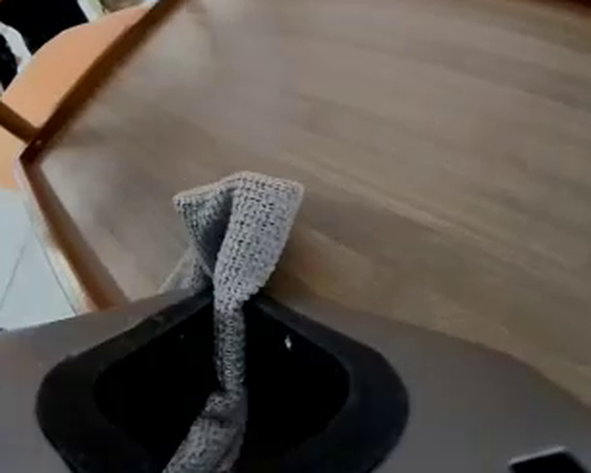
the cloth at pixel (x=227, y=293) distance from lens ... 9.9 centimetres
pixel (x=210, y=241) distance from lens ... 10.5 centimetres
pixel (x=231, y=365) distance from lens ... 10.5 centimetres
